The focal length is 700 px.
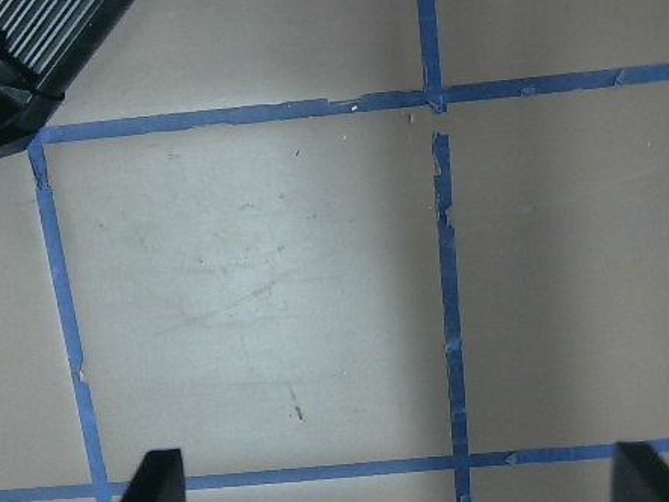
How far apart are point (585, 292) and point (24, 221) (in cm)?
34.4

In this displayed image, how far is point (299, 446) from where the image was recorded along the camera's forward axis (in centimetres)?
46.5

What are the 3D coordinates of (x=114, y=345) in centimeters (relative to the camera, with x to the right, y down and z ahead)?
(-13.9, 5.9, 44.7)

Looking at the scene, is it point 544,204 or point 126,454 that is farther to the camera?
point 126,454

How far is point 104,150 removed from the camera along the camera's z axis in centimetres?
41.1

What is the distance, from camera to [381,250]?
1.398 feet

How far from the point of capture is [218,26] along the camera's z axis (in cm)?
38.9

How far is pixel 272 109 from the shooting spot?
403 mm

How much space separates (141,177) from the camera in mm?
415

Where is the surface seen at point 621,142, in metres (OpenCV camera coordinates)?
(0.167, -0.063, 0.405)

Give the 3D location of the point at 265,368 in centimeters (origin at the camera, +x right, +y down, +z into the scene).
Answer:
(-4.4, 7.4, 44.9)

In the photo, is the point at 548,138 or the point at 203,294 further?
the point at 203,294

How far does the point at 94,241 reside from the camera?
42.7 centimetres

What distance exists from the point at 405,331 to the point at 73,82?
0.25 m

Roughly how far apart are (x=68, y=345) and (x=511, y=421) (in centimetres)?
28.6

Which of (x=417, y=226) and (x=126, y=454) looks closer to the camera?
(x=417, y=226)

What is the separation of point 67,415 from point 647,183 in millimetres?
389

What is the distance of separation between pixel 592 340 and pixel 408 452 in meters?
0.14

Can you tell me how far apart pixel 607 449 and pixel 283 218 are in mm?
259

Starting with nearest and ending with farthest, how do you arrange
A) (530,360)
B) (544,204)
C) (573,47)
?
(573,47) → (544,204) → (530,360)

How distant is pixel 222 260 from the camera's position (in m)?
0.43

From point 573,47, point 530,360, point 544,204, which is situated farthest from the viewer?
point 530,360

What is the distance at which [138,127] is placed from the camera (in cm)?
40.7
